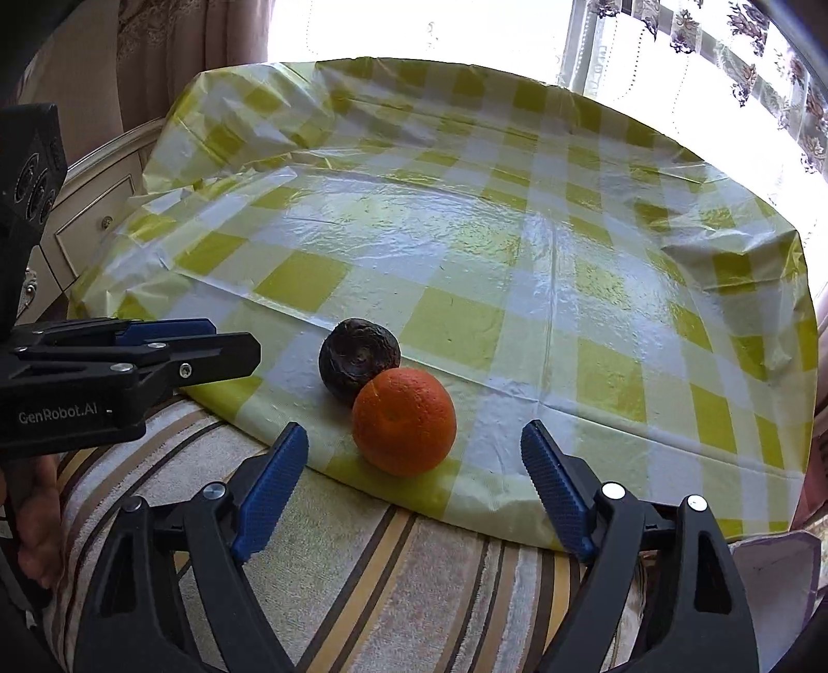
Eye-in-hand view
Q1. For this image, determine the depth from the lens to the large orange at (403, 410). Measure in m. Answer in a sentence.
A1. In camera coordinates, the large orange at (403, 410) has a depth of 0.117 m.

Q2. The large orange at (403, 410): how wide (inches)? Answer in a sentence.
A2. The true width of the large orange at (403, 410) is 1.6 in.

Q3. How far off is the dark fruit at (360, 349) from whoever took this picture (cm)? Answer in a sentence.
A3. The dark fruit at (360, 349) sits 15.2 cm from the camera.

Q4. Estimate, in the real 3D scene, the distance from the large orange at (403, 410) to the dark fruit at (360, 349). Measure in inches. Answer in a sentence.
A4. Measured point to point, the large orange at (403, 410) and the dark fruit at (360, 349) are 1.9 in apart.

